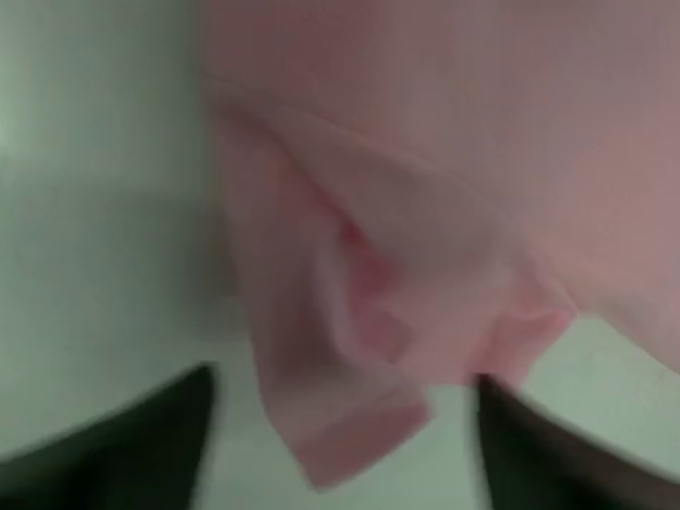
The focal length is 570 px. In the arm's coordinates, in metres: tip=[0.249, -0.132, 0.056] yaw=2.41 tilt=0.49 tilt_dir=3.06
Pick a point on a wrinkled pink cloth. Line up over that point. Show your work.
Wrinkled pink cloth: at (471, 156)
Spot straight below the gripper: (296, 301)
Gap right in the picture ≈ 0.060 m
Gap up in the picture ≈ 0.041 m
Picture right, in the arm's axes = (cos(yaw), sin(yaw)) = (cos(2.41), sin(2.41)) = (-0.744, 0.668)
Picture up, in the arm's axes = (-sin(yaw), cos(yaw)) = (-0.668, -0.744)
Move = gap right × picture right + gap up × picture up = 0.060 × (-0.744, 0.668) + 0.041 × (-0.668, -0.744) = (-0.072, 0.010) m
Goal = tip + move = (0.249, -0.132) + (-0.072, 0.010) = (0.177, -0.122) m
Distance to move = √((-0.072)² + 0.010²) = 0.073 m
Lined up to begin with (within 0.02 m)? 0.073 ≥ 0.02, so no
